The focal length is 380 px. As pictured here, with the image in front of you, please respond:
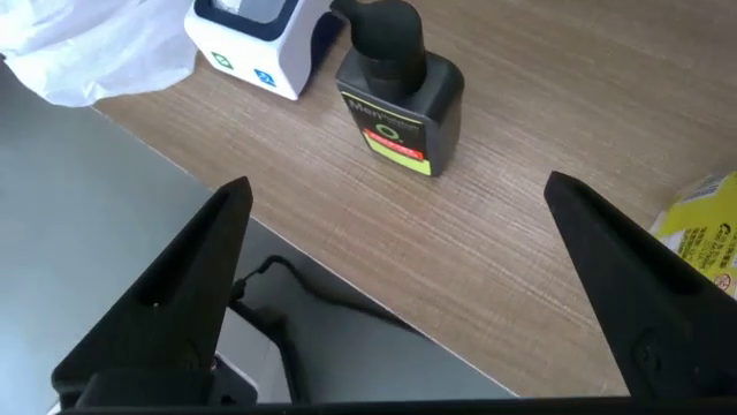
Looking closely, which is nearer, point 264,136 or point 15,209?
point 264,136

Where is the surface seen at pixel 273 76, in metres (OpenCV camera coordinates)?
(-0.074, -0.099, 0.293)

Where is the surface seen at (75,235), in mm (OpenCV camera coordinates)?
(-937, 103, 1183)

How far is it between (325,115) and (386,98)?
124mm

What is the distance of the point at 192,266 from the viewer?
0.284 ft

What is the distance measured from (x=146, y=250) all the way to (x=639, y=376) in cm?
127.8

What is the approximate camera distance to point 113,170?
119.7 centimetres

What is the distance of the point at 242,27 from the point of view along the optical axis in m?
0.273

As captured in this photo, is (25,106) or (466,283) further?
(25,106)

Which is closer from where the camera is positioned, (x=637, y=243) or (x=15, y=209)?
(x=637, y=243)

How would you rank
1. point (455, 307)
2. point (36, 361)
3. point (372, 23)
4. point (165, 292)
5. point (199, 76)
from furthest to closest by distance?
point (36, 361) > point (199, 76) > point (455, 307) > point (372, 23) > point (165, 292)

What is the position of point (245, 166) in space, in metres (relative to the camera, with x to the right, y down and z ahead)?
(-0.103, -0.031, 0.315)

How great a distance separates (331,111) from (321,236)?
0.344ft

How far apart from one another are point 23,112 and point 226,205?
1739 millimetres

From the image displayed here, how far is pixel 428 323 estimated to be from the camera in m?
0.266

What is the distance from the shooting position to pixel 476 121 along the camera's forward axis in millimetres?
290

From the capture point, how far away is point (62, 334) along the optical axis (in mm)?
1131

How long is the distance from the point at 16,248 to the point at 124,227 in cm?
40.8

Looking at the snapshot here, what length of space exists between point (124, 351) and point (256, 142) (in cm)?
26.9

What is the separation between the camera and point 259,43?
270mm

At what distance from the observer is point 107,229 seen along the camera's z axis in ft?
3.818

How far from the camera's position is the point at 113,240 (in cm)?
115.3

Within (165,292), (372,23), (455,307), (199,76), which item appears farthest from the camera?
(199,76)
